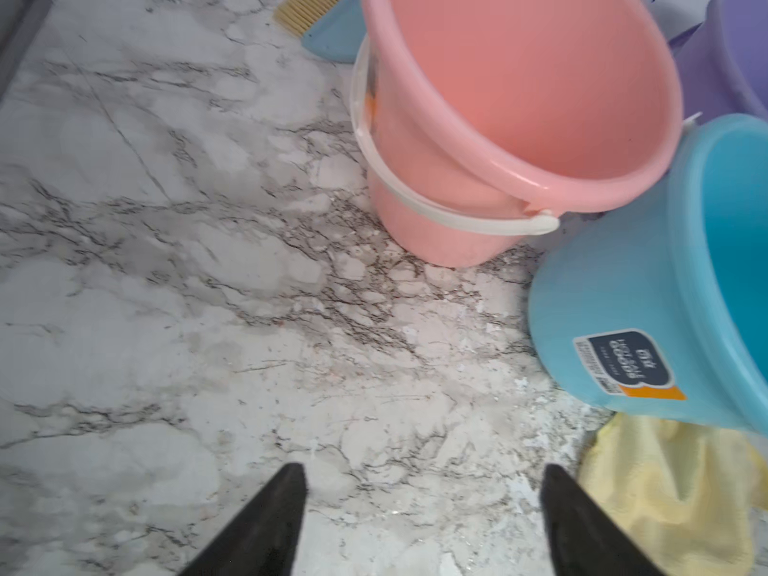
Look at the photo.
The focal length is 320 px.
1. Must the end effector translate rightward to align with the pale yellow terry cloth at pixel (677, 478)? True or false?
true
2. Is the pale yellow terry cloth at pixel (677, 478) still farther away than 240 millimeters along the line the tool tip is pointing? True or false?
false
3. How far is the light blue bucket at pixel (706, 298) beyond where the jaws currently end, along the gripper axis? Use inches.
approximately 3.0 inches
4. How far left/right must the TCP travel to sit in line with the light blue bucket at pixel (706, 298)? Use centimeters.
right by 14.1 centimeters
